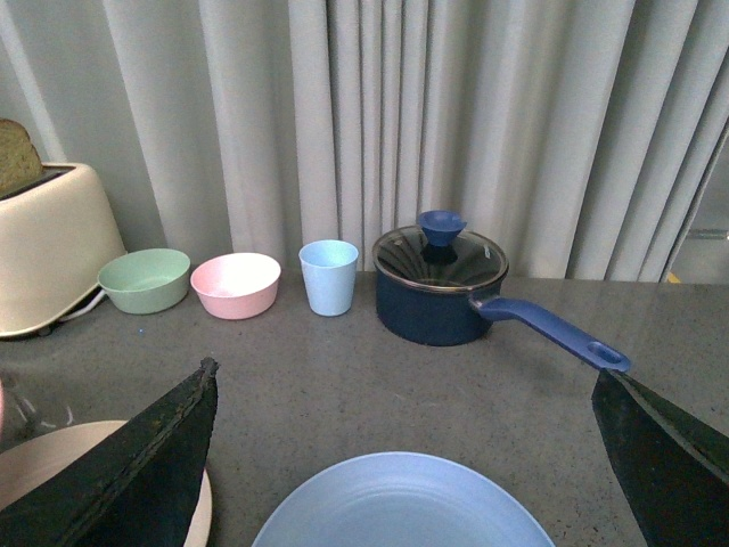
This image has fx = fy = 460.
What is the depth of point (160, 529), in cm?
7.7
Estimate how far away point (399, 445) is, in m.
0.425
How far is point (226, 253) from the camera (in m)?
0.739
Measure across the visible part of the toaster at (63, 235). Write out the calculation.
Real size ≈ 20.7 cm
Edges: (63, 164), (63, 315)
Size in the image = 315 - 164 = 151 px
